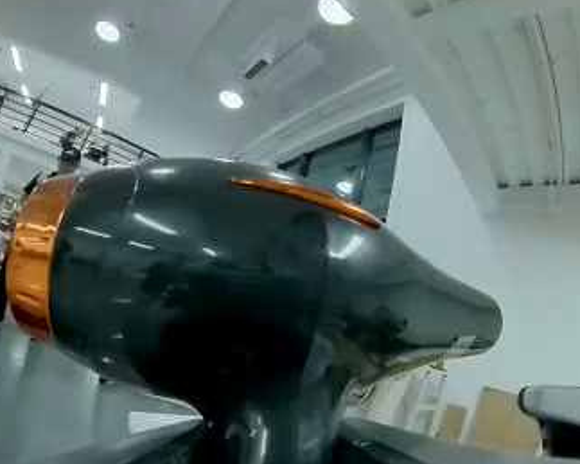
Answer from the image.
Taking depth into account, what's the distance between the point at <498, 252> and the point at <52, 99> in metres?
9.49
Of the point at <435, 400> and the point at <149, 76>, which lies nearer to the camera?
point at <435, 400>
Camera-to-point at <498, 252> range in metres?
2.37
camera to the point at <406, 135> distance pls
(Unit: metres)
3.87
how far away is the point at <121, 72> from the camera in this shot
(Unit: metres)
5.55
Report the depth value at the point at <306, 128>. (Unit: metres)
5.89
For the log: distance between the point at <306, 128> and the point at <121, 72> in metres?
4.63
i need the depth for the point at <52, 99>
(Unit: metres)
5.43
